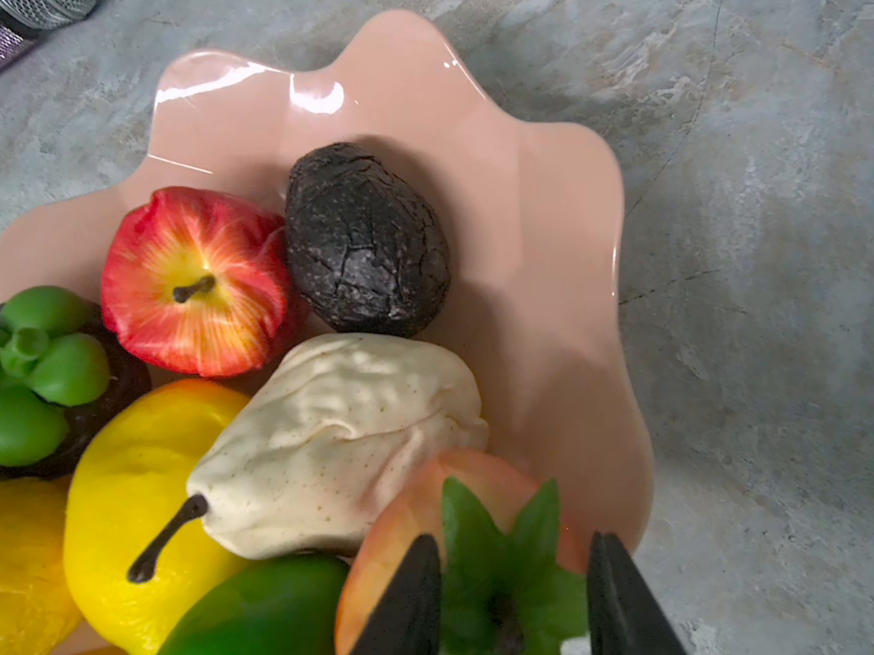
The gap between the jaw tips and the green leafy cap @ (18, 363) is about 16.1 cm.
